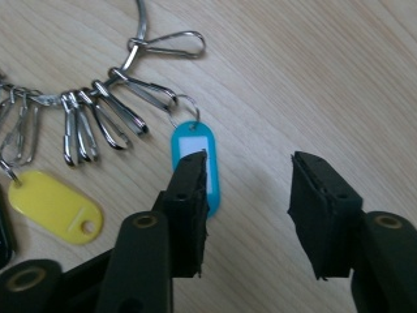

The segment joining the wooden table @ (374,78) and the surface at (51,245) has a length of 18 cm.
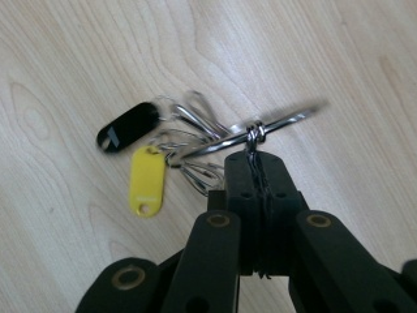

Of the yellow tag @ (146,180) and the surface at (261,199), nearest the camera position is the surface at (261,199).
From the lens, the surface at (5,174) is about 20 cm away.
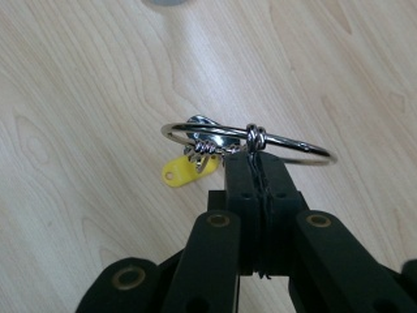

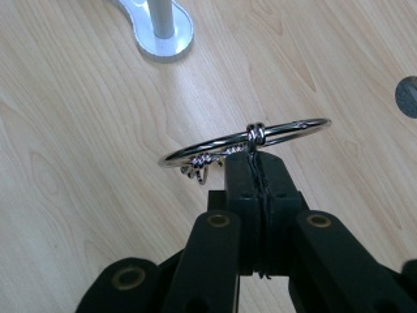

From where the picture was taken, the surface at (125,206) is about 27 cm away.
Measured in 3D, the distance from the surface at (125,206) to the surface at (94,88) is 12 cm.
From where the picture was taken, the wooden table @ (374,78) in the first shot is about 14 cm away.
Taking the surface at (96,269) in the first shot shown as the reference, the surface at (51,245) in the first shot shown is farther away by 8 cm.
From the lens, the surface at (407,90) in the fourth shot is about 31 cm away.
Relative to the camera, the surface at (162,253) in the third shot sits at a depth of 23 cm.
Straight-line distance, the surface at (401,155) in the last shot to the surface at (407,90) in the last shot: 8 cm.
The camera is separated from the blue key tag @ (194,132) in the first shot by 14 cm.
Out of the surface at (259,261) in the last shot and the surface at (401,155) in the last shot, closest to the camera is the surface at (259,261) in the last shot.
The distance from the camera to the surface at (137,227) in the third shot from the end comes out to 19 cm.
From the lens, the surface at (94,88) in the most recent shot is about 28 cm away.
